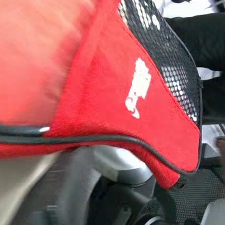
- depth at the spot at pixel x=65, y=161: 8.8 centimeters.
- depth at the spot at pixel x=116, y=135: 11.7 centimeters.
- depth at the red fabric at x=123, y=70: 13.5 centimeters.
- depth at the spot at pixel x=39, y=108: 10.1 centimeters.
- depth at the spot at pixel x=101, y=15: 13.0 centimeters.
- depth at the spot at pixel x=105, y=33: 12.9 centimeters.
